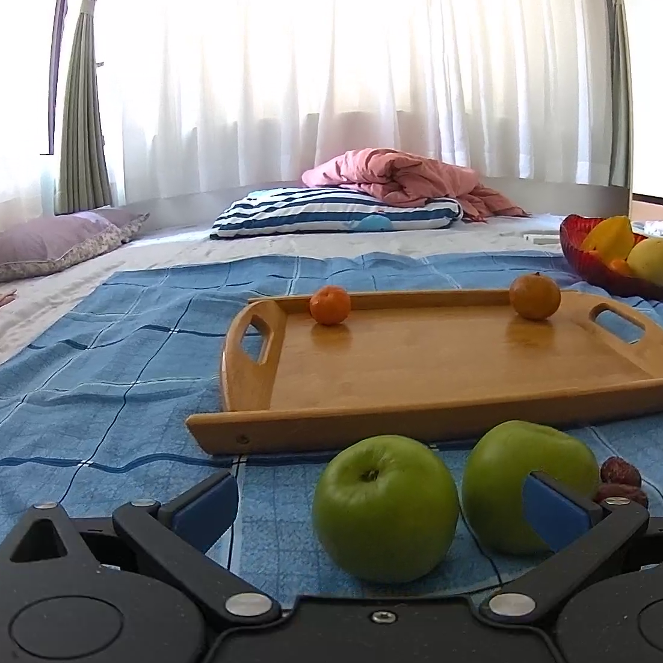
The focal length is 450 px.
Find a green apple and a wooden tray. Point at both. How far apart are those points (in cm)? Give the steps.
Green apple: pixel (386, 498), depth ~ 15.0 cm
Wooden tray: pixel (426, 365), depth ~ 34.9 cm
Gap in the image plane ~ 5.6 cm
Depth gap = 34.9 - 15.0 = 19.9 cm
Distance = sqrt(gap in the image plane**2 + depth gap**2) = sqrt(5.6**2 + 19.9**2) = 20.7 cm
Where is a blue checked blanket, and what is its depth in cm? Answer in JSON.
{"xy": [79, 422], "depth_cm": 27.3}
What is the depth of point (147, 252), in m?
1.060
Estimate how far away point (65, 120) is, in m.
1.142
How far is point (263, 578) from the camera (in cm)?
16.2
